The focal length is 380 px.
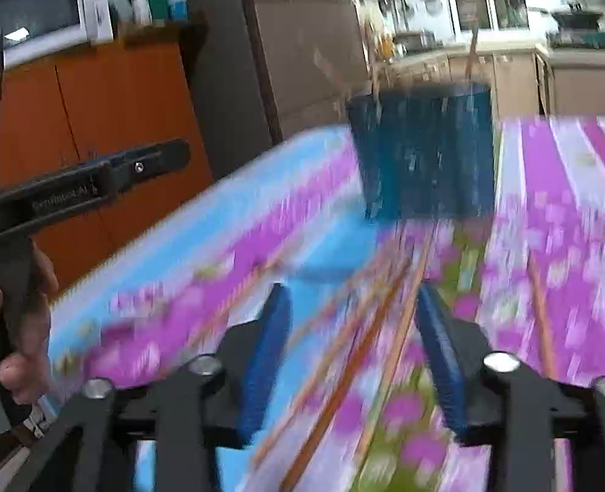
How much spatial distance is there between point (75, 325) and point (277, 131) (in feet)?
2.63

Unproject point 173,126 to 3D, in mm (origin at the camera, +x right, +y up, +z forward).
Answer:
(-384, 335, 1013)

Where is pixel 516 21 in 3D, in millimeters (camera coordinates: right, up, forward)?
(1932, 2059, 2586)

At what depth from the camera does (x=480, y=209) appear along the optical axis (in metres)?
0.35

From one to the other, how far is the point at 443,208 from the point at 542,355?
0.20m

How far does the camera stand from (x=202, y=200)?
62.4 centimetres

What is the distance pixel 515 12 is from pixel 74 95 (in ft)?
11.68

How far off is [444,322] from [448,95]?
0.26 m

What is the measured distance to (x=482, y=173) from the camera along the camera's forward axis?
0.33 m

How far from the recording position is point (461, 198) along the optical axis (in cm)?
34.5

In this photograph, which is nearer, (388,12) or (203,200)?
(203,200)

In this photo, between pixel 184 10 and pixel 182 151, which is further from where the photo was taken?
pixel 184 10

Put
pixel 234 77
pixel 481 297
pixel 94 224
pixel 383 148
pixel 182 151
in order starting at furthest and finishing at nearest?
1. pixel 234 77
2. pixel 94 224
3. pixel 383 148
4. pixel 481 297
5. pixel 182 151

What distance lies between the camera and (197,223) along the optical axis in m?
0.53

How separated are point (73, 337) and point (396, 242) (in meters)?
0.36

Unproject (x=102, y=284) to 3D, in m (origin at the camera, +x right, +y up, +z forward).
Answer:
(-0.260, -0.056, 0.438)

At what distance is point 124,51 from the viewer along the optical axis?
0.83 metres

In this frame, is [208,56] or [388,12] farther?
[388,12]

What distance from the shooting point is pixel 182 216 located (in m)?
0.58

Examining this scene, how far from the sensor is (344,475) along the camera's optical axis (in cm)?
17.4

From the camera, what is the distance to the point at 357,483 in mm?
167

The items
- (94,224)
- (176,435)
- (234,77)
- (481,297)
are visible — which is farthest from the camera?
(234,77)

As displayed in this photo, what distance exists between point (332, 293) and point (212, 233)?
0.23 m
